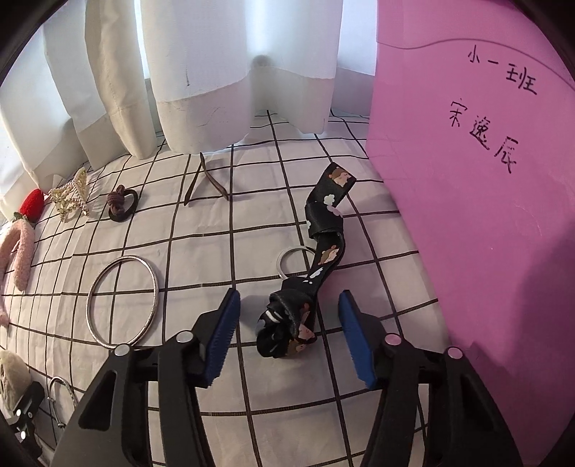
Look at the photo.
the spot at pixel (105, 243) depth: 0.14m.
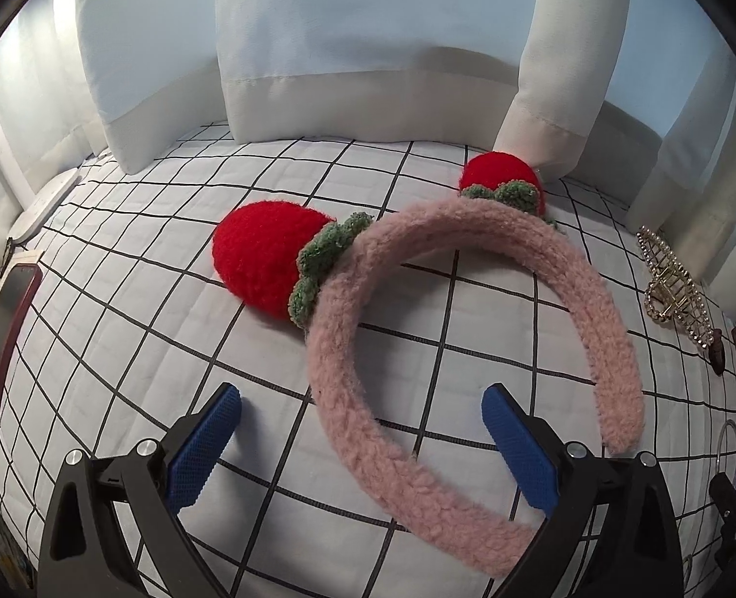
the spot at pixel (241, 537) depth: 0.08m.
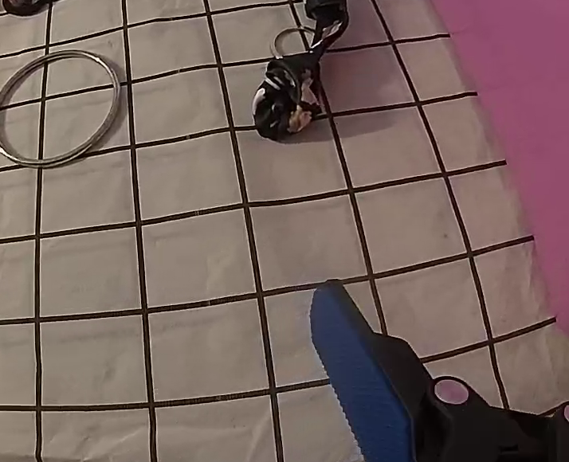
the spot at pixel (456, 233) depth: 0.21m.
